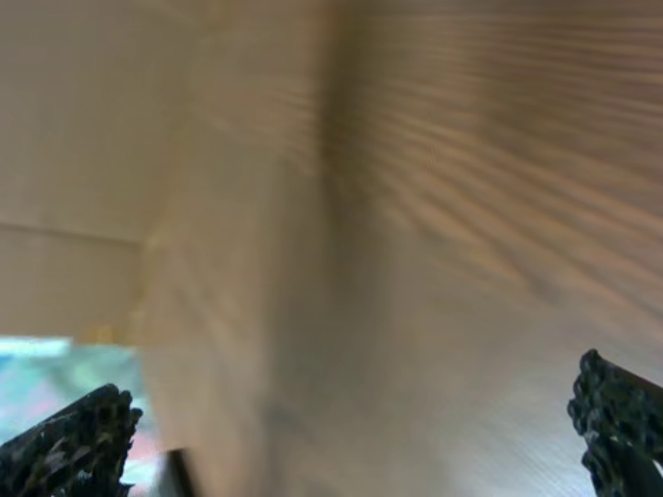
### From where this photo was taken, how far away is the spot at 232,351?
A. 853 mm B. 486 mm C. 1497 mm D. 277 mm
B.

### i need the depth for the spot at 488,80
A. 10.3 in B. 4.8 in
A.

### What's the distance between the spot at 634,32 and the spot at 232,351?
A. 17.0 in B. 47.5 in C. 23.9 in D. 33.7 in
A.

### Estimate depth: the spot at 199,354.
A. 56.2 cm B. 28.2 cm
A.

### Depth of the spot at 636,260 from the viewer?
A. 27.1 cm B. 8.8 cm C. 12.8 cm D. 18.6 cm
D.

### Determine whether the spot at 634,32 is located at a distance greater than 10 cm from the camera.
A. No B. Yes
B.

